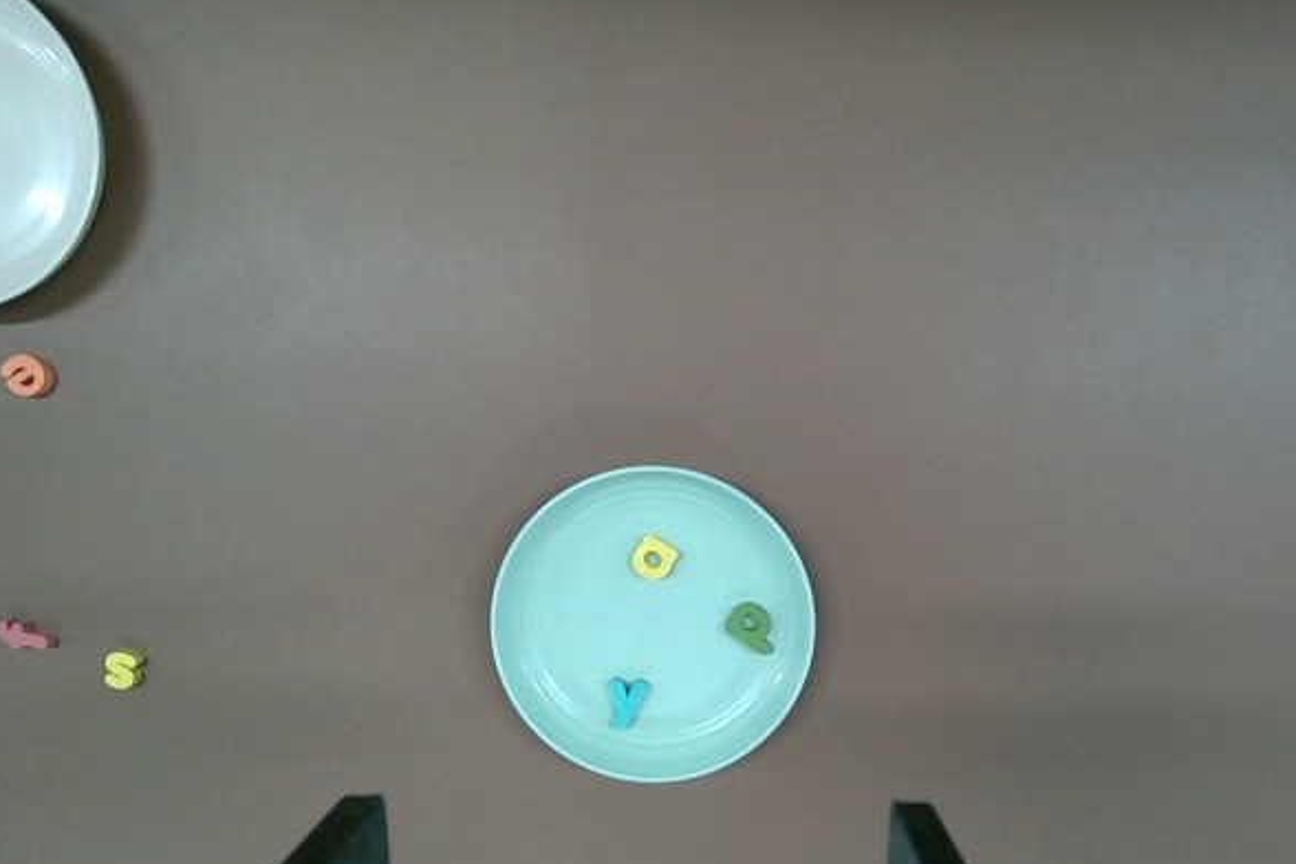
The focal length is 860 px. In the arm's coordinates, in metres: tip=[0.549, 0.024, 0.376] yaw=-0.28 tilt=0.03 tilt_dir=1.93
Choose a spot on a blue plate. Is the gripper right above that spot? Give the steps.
Blue plate: pixel (640, 662)
Where the gripper would land: (691, 553)
Error right in the picture ≈ -0.033 m
Error up in the picture ≈ -0.071 m
Picture right, in the arm's axes = (cos(yaw), sin(yaw)) = (cos(-0.28), sin(-0.28)) = (0.961, -0.276)
Picture up, in the arm's axes = (-sin(yaw), cos(yaw)) = (0.276, 0.961)
Move = error right × picture right + error up × picture up = -0.033 × (0.961, -0.276) + (-0.071) × (0.276, 0.961) = (-0.051, -0.059) m
Target = tip + move = (0.549, 0.024) + (-0.051, -0.059) = (0.498, -0.035) m
Length of the move = √((-0.051)² + (-0.059)²) = 0.078 m
Lined up (within 0.02 m)? 0.078 ≥ 0.02, so no
